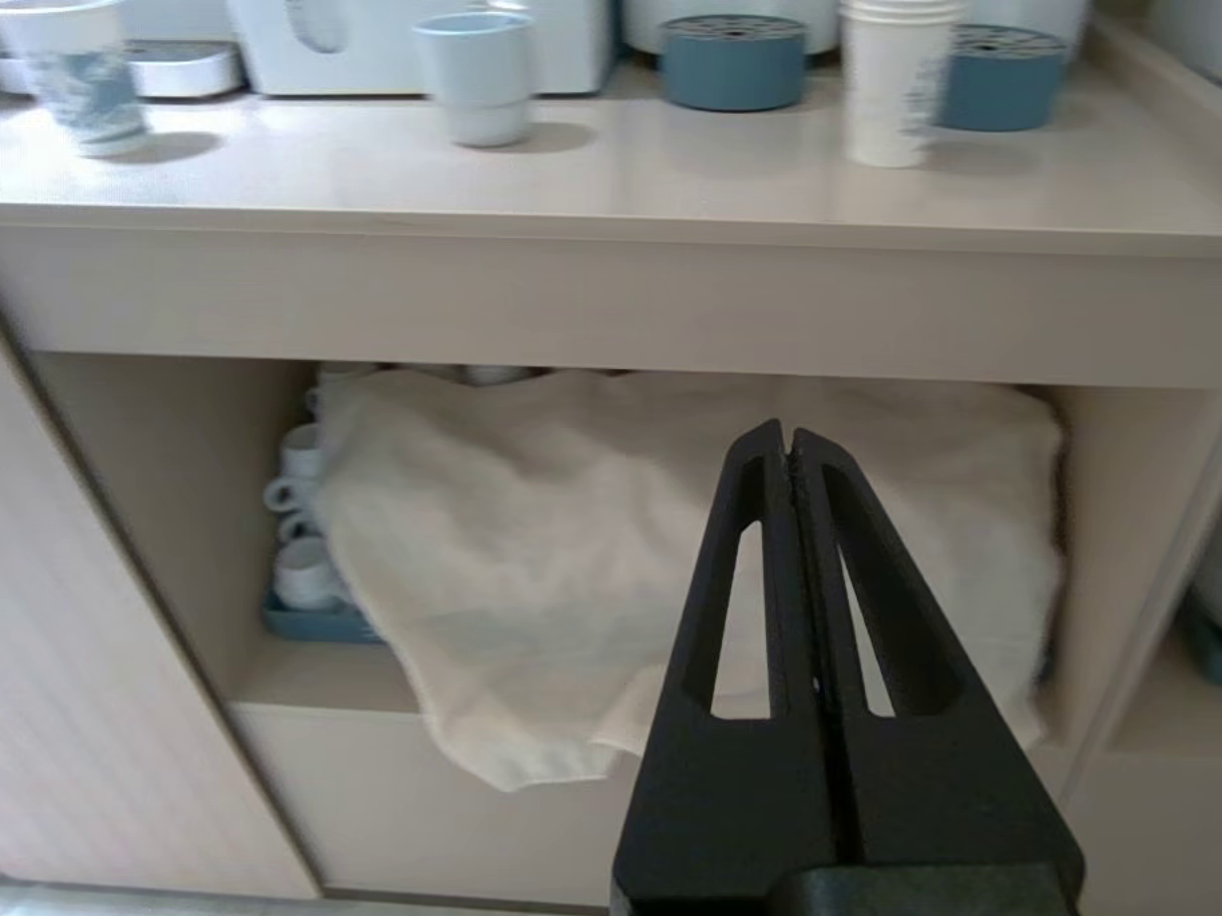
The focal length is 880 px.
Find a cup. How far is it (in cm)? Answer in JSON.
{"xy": [476, 44], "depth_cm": 56.0}
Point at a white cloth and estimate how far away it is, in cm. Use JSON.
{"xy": [512, 503], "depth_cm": 81.0}
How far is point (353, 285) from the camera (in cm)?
54.3
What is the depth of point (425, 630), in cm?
82.1
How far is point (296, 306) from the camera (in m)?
0.56
